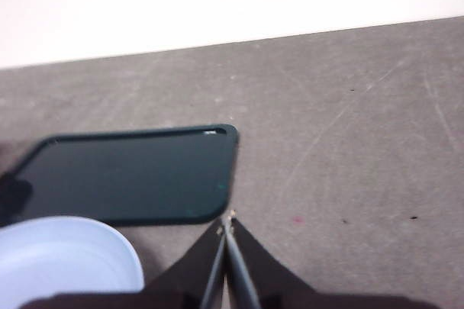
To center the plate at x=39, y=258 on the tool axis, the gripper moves 14.6 centimeters to the left and 9.7 centimeters down.
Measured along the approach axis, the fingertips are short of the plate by 12.0 centimeters.
